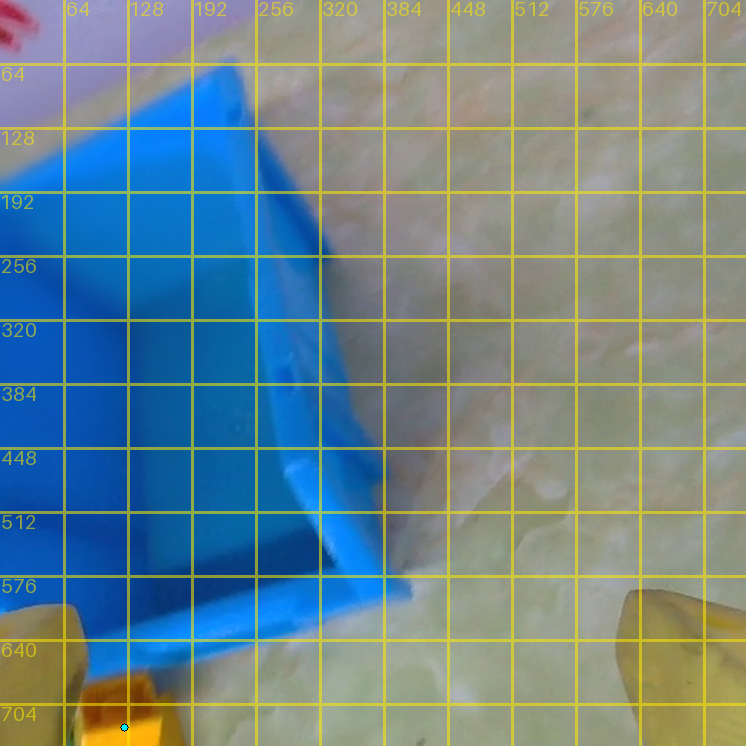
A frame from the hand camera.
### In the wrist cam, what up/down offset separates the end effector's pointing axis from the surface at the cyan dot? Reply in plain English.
Moving 16.2 centimetres down aligns it.

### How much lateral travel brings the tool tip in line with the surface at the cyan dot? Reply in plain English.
Maybe 9.0 centimetres left.

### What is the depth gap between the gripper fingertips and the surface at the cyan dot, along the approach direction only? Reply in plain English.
Close to 10.1 centimetres.

